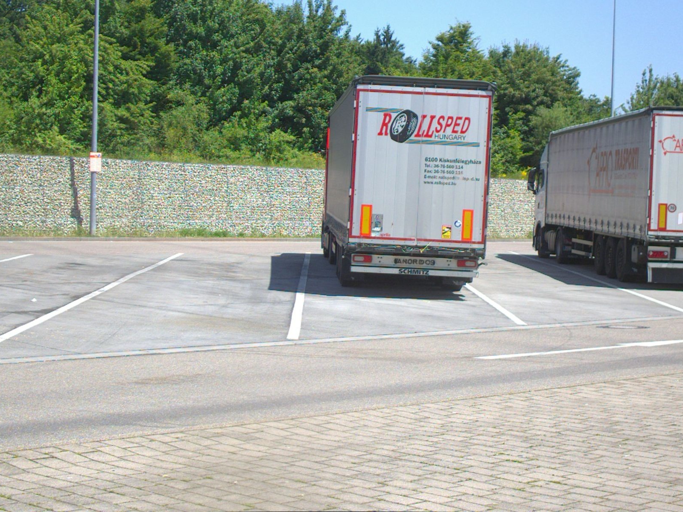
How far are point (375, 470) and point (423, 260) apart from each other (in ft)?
61.7

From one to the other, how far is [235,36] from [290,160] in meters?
5.28

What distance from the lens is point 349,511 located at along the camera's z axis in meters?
7.15

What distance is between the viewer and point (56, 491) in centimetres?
736

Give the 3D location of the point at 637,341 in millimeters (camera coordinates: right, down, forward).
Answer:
(3890, 1125, 19305)

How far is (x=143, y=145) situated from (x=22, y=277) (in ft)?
81.1

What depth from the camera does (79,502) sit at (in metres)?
7.17

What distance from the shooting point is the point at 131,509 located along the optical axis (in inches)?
277

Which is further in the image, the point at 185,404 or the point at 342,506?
the point at 185,404

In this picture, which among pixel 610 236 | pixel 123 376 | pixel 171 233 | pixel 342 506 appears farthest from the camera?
pixel 171 233

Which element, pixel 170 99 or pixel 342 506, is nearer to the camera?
pixel 342 506

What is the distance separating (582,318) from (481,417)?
13.7 metres

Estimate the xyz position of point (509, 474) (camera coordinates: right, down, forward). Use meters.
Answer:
(0.94, 1.22, 8.22)

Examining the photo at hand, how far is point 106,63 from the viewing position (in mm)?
51498

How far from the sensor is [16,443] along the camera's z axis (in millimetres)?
9667

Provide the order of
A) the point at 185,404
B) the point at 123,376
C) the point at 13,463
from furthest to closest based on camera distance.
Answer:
the point at 123,376
the point at 185,404
the point at 13,463

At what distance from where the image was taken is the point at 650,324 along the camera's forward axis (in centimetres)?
2332

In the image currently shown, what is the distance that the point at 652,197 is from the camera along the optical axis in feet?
108

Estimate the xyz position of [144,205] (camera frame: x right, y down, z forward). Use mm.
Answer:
(-6738, -1704, 49904)

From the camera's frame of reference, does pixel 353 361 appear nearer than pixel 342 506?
No

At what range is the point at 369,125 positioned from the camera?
28841 millimetres

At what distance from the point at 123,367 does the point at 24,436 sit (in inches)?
207

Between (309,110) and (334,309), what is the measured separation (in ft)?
119
